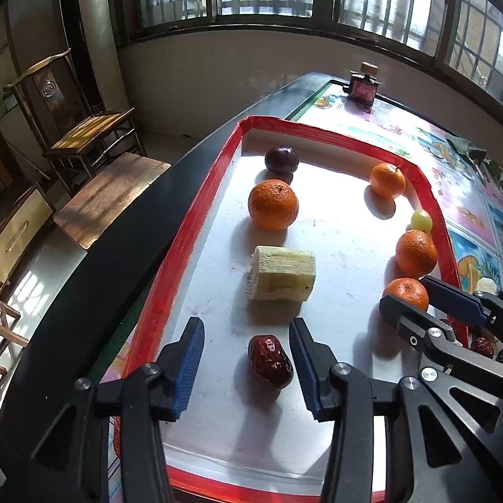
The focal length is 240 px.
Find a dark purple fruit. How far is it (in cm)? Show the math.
Location: (269, 360)
Opposite edges: (253, 370), (285, 353)
Span in pixels = sqrt((285 - 253)^2 + (370 - 353)^2) = 36 px
Actual span: about 1.8 cm
Depth = focal length * actual span / span in pixels = 240 * 1.8 / 36 = 12.0 cm
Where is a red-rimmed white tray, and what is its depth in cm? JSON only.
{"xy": [245, 442], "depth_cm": 10.6}
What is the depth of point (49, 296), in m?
0.919
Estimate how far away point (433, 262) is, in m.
0.140
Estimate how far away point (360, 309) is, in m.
0.147
